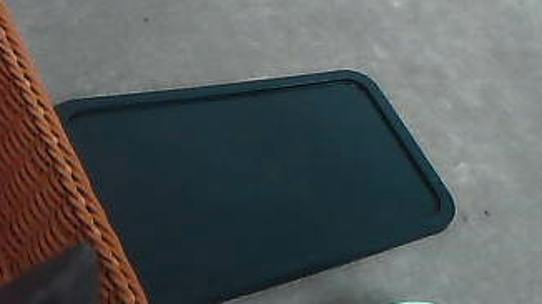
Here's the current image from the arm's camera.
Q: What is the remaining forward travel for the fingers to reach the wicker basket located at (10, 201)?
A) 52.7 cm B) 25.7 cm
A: B
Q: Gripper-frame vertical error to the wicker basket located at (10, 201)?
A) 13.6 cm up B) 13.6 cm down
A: B
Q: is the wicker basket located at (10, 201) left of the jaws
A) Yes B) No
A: A
